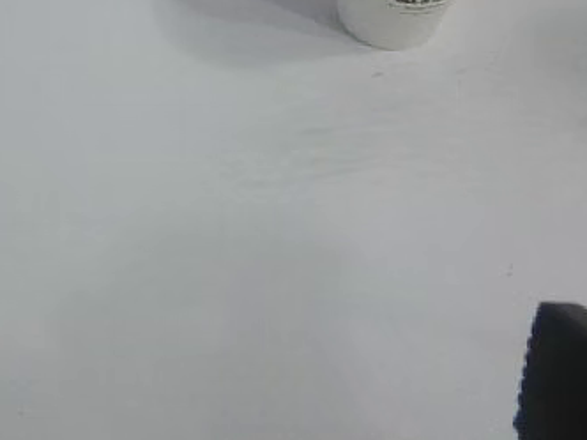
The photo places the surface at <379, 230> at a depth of 42 centimetres.
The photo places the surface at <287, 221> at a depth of 42 centimetres.
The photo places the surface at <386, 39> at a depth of 48 centimetres.
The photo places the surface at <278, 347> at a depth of 39 centimetres.
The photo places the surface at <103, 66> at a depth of 45 centimetres.
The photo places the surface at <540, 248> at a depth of 43 centimetres.
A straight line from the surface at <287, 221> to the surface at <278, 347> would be 6 centimetres long.
